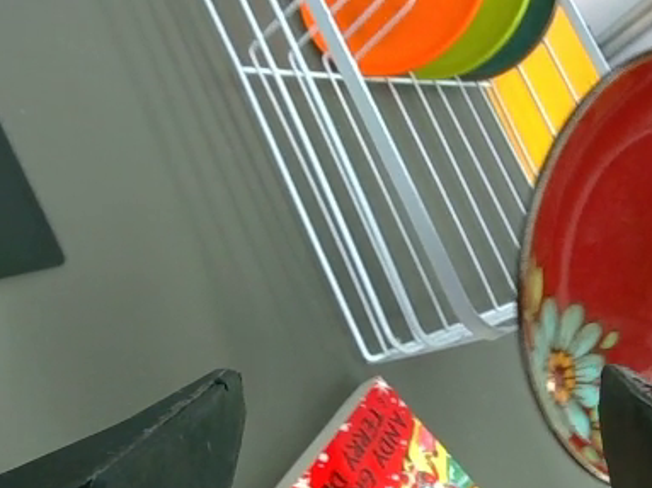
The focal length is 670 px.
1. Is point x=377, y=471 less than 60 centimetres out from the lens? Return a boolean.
true
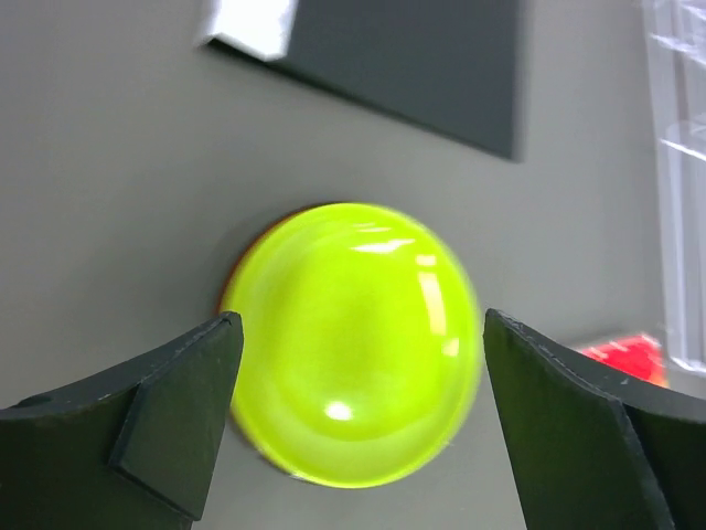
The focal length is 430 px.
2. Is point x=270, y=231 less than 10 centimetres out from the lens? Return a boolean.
false
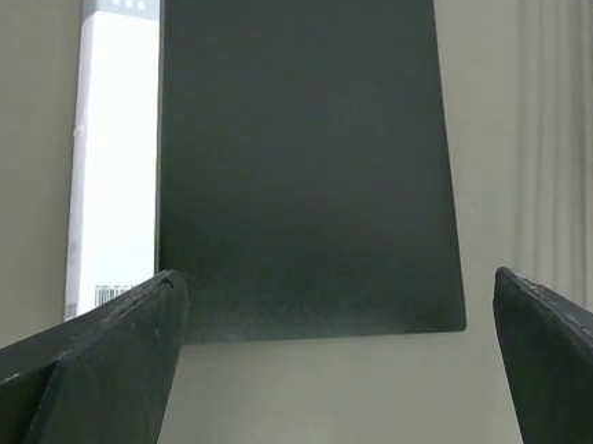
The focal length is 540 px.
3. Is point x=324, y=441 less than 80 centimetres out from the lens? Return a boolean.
true
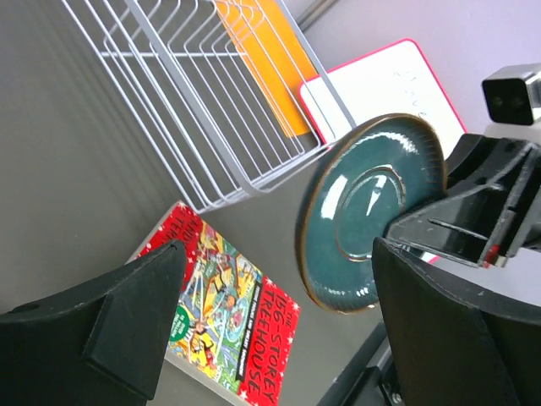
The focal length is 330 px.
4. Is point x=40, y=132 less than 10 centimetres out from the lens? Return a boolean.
false
